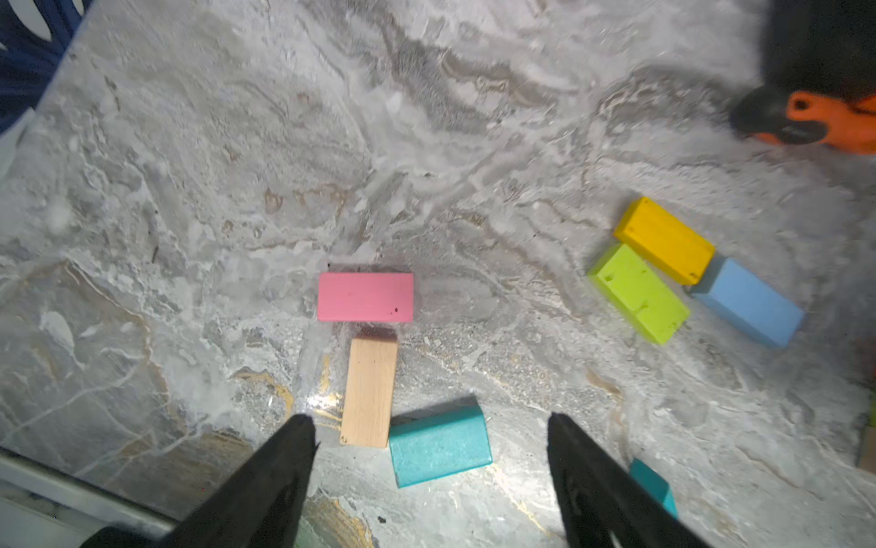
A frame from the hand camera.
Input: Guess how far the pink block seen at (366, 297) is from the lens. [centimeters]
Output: 19.9 cm
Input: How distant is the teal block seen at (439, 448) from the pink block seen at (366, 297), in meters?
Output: 0.101 m
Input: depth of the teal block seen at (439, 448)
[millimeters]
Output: 194 mm
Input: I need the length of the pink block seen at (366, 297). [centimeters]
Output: 6.1 cm
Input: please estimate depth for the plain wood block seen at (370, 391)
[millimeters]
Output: 193 mm
